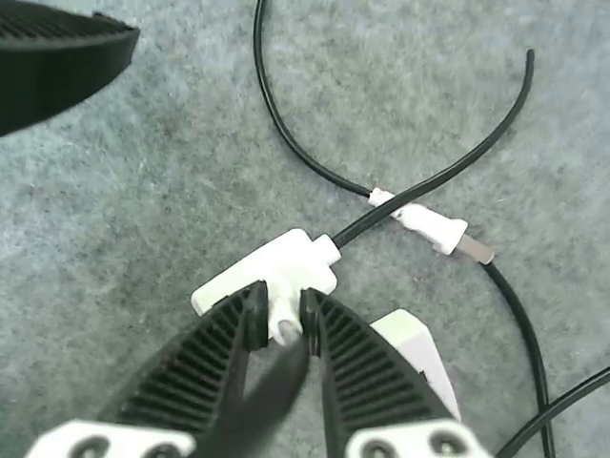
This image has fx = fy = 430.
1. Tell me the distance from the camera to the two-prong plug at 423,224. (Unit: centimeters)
18.0 centimetres
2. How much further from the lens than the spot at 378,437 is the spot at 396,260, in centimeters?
11.6 centimetres
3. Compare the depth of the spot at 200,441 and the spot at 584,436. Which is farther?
The spot at 584,436
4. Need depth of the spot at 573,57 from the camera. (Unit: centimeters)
20.5 centimetres
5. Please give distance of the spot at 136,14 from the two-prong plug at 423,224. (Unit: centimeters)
15.1 centimetres
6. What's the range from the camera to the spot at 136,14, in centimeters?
18.6 centimetres
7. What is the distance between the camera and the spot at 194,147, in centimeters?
18.5 centimetres
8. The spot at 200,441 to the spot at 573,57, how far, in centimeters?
22.7 centimetres
